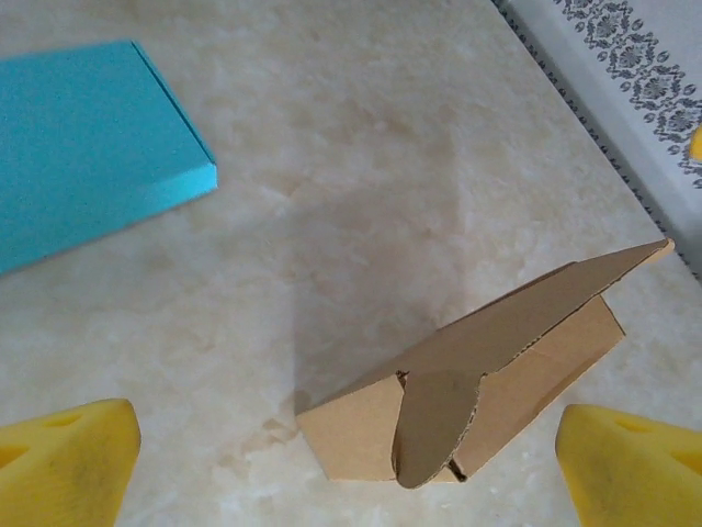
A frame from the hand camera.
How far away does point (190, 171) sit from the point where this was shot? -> about 31.9 cm
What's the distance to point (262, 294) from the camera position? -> about 33.6 cm
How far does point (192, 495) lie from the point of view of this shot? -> about 26.5 cm
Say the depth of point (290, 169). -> about 39.4 cm
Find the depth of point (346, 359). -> about 34.1 cm
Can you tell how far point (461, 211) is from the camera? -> about 46.0 cm
